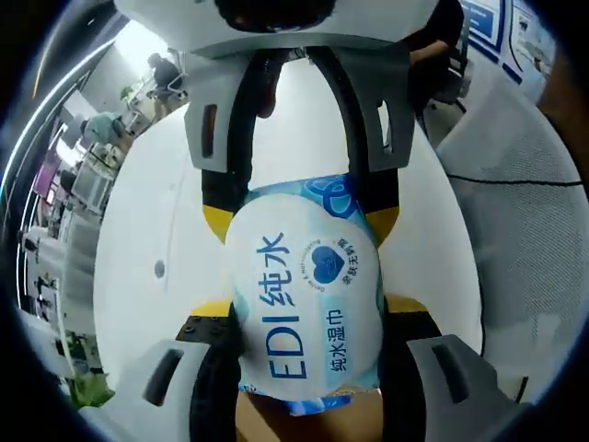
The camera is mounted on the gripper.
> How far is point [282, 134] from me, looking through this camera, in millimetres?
394 mm
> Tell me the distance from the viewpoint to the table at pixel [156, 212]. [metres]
0.409 m
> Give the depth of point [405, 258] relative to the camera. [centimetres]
24.4 cm
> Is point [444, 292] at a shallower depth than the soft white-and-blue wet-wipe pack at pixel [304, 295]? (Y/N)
N
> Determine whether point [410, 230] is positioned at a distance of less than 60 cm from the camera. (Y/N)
Y
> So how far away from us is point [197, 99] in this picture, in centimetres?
6.8 cm
